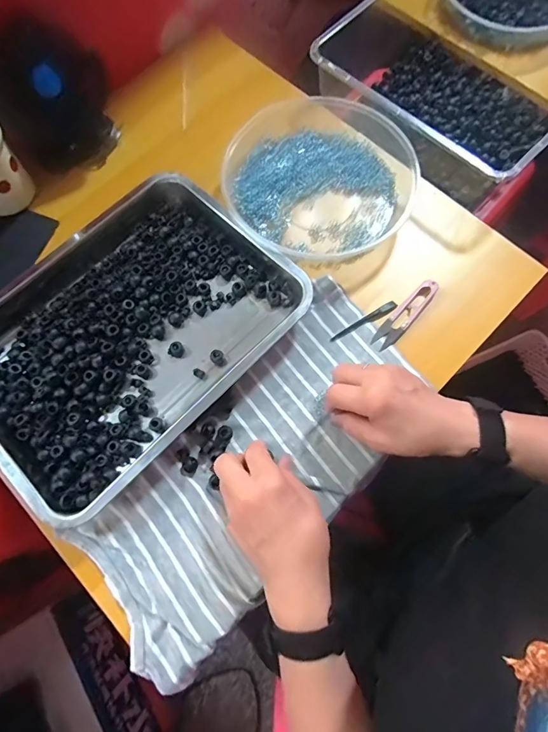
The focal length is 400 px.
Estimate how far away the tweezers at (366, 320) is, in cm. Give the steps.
Opposite edges: (330, 342), (395, 303)
True size across the line of sight ≈ 8.6 cm
Size in the image = √((395 − 330)² + (342 − 303)²) = 76 px
Distance = focal length × true size / size in the image = 400 × 8.6 / 76 = 45.3 cm
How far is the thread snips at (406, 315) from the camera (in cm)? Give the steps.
Opposite edges: (437, 283), (379, 350)
True size across the line of sight ≈ 10.0 cm
Size in the image = √((437 − 379)² + (350 − 283)²) = 89 px
Distance = focal length × true size / size in the image = 400 × 10.0 / 89 = 44.9 cm
